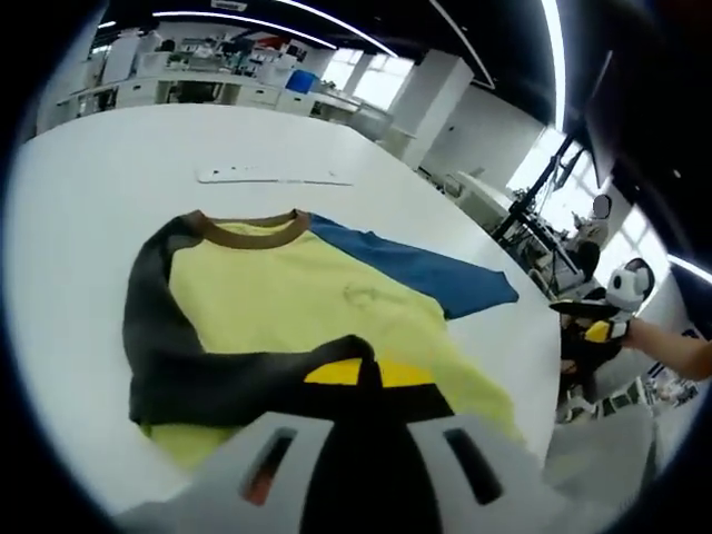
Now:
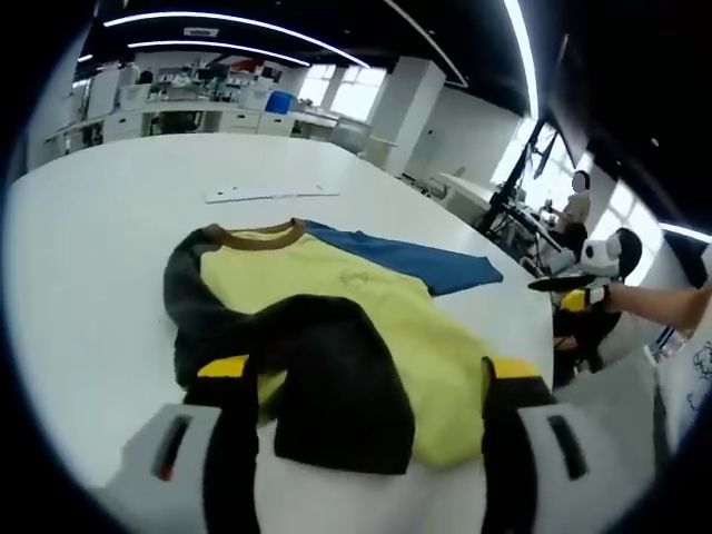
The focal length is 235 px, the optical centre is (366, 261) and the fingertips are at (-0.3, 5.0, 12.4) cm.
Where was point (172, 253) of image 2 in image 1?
[143, 246]
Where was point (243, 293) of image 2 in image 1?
[220, 306]
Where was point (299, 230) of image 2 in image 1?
[300, 226]
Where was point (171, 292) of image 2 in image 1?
[131, 305]
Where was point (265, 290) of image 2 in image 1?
[248, 304]
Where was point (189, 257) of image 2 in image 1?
[159, 255]
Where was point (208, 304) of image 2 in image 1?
[170, 326]
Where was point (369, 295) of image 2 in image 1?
[376, 318]
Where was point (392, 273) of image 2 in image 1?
[404, 289]
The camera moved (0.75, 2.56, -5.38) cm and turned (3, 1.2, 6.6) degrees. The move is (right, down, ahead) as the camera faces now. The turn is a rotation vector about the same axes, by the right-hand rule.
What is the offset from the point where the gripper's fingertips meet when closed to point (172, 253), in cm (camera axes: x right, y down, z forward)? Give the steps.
Same point in image 1: (143, 246)
Lens distortion: too large to triangulate
Estimated depth ~ 19.0 cm
Right of the camera ~ -21.0 cm
Down from the camera ~ -0.9 cm
Offset = (right, down, depth) - fingertips = (-21.0, -0.9, 19.0) - (-0.3, 5.0, 12.4) = (-20.7, -5.9, 6.6) cm
Between the fingers? no
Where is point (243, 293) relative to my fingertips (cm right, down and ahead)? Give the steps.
Same point in image 1: (220, 306)
Lens distortion: too large to triangulate
Estimated depth ~ 20.1 cm
Right of the camera ~ -11.8 cm
Down from the camera ~ 3.0 cm
Offset = (right, down, depth) - fingertips = (-11.8, 3.0, 20.1) - (-0.3, 5.0, 12.4) = (-11.5, -2.0, 7.7) cm
Between the fingers? no
